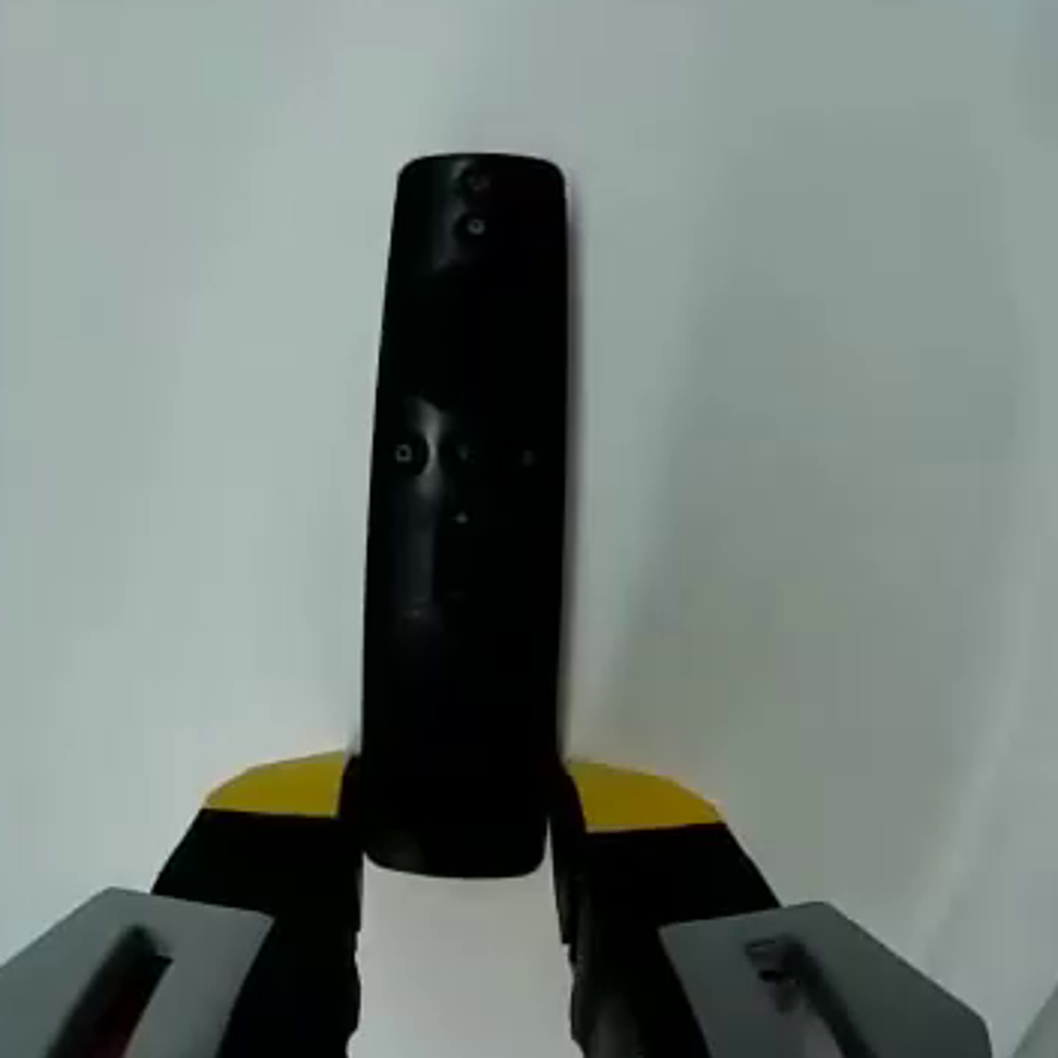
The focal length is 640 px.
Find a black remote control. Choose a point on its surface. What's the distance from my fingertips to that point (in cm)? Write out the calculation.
Where the fingertips would meet: pixel (460, 690), depth ≈ 12.4 cm
Black remote control: pixel (470, 419), depth ≈ 11.4 cm
Forward = object depth - fingertip depth = 11.4 - 12.4 = -1.0 cm
Right of the fingertips ≈ 0.2 cm
Down from the fingertips ≈ -5.5 cm
Total distance = √(forward² + right² + down²) = √((-1.0)² + 0.2² + (-5.5)²) = 5.6 cm
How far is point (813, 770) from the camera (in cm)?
11.6
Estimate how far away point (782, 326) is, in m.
0.132
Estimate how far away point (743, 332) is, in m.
0.133
